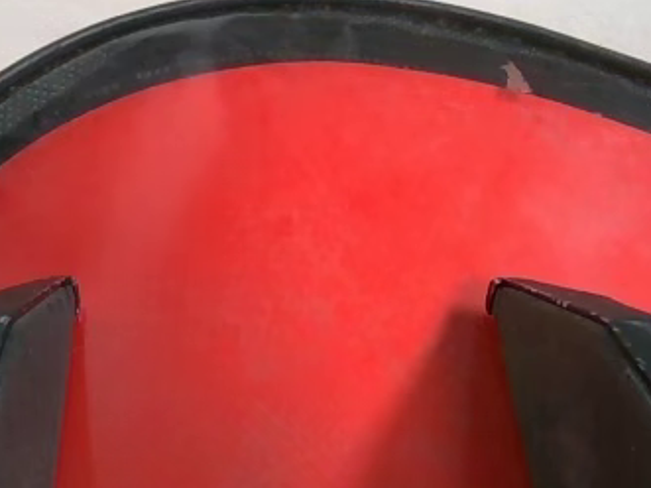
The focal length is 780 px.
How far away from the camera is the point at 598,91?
14.5 centimetres

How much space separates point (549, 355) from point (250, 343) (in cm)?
3.7

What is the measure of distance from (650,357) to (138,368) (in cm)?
5.9

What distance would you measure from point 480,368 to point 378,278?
1.8 cm

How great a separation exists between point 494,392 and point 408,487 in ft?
0.06

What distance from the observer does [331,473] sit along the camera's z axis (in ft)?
0.32

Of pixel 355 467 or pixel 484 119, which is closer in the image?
pixel 355 467

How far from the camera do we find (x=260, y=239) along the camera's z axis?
0.11m

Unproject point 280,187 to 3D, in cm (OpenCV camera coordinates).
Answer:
(-0.7, -0.8, 12.0)

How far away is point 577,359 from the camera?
88 mm

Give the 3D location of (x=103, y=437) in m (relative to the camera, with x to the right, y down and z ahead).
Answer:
(-0.028, 0.024, 0.094)

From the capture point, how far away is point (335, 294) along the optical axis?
0.11 metres

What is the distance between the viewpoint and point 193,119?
125 mm

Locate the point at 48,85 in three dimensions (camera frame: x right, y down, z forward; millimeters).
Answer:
(-45, -26, 122)

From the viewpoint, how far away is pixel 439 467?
0.323 ft

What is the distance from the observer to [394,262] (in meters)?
0.12

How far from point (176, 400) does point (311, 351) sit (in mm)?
19

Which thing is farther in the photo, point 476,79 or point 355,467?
point 476,79

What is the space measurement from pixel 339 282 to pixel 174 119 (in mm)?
39

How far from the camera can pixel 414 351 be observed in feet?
0.35
